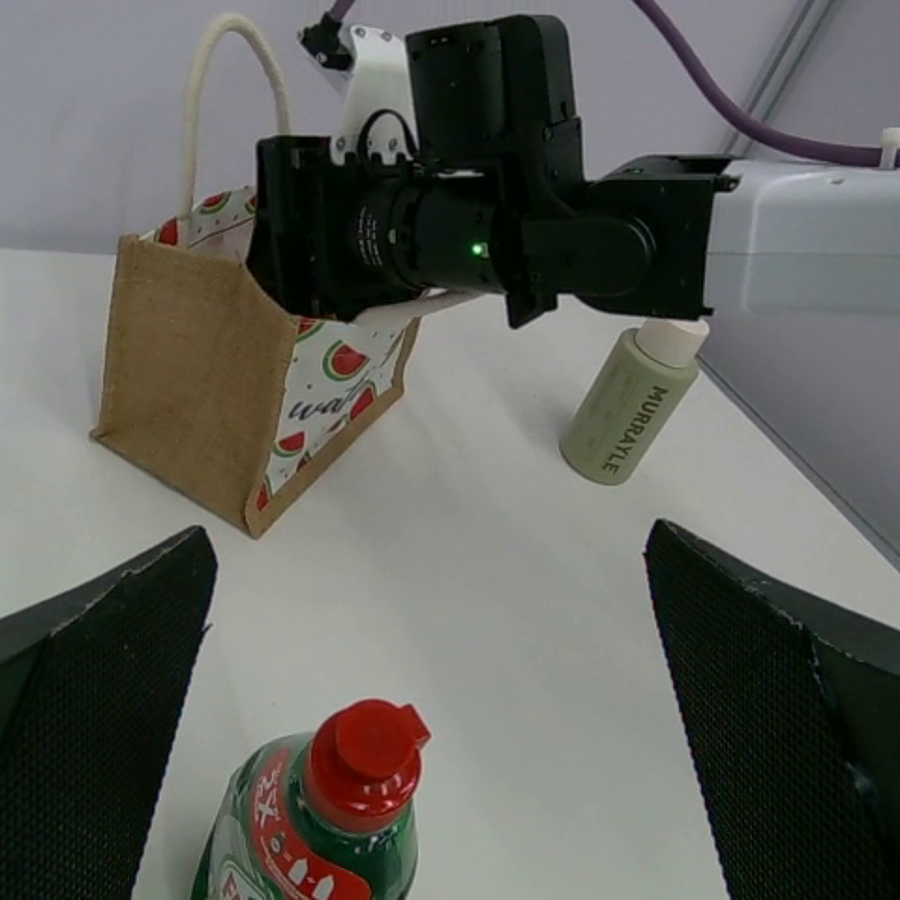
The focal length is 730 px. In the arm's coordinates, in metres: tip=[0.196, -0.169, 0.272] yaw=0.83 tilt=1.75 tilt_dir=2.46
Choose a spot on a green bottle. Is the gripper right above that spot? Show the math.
Green bottle: pixel (315, 814)
Going straight down, the gripper lands at: (354, 713)
Error right in the image: about -0.004 m
Error up in the image: about -0.016 m
Image right, in the arm's axes = (cos(yaw), sin(yaw)) = (cos(0.83), sin(0.83)) = (0.675, 0.738)
Image up, in the arm's axes = (-sin(yaw), cos(yaw)) = (-0.738, 0.675)
Move = error right * image right + error up * image up = -0.004 * (0.675, 0.738) + (-0.016) * (-0.738, 0.675) = (0.009, -0.014) m
Goal = tip + move = (0.196, -0.169) + (0.009, -0.014) = (0.205, -0.183) m
Length of the move = sqrt(0.009^2 + (-0.014)^2) = 0.017 m
Lined up (within 0.02 m)? 0.017 < 0.02, so yes
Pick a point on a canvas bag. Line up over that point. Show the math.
Canvas bag: pixel (233, 398)
Going straight down, the gripper lands at: (354, 713)
Error right in the image: about -0.072 m
Error up in the image: about 0.251 m
Image right, in the arm's axes = (cos(yaw), sin(yaw)) = (cos(0.83), sin(0.83)) = (0.675, 0.738)
Image up, in the arm's axes = (-sin(yaw), cos(yaw)) = (-0.738, 0.675)
Move = error right * image right + error up * image up = -0.072 * (0.675, 0.738) + 0.251 * (-0.738, 0.675) = (-0.234, 0.116) m
Goal = tip + move = (0.196, -0.169) + (-0.234, 0.116) = (-0.038, -0.053) m
Length of the move = sqrt((-0.234)^2 + 0.116^2) = 0.261 m
Already lined up (within 0.02 m)? 0.261 >= 0.02, so no
